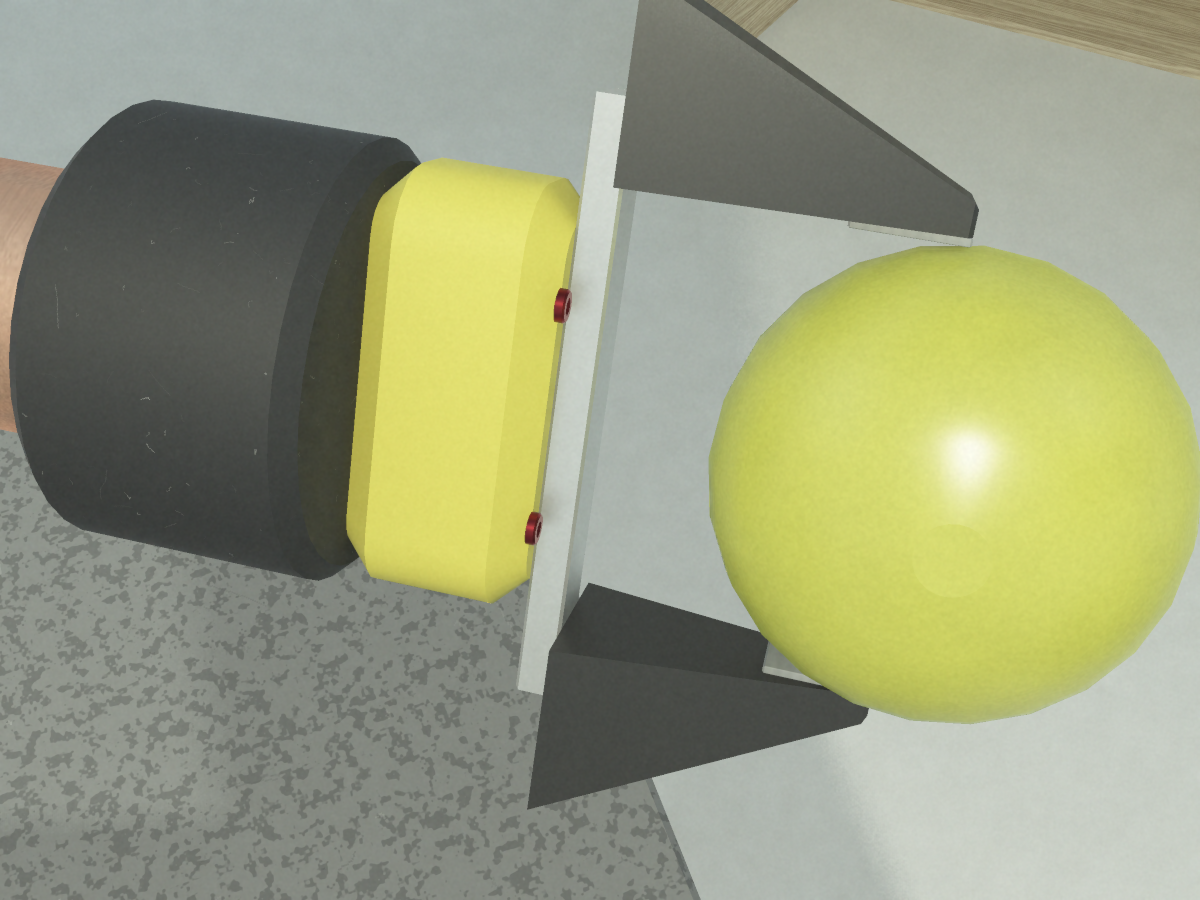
When the spot at pixel (889, 403) and the spot at pixel (355, 563) are compared by distance to the camera, the closer is the spot at pixel (889, 403).
The z-distance from the camera to the spot at pixel (173, 430) is 18.8cm.
The spot at pixel (1142, 634) appears at a camera distance of 18.1cm.
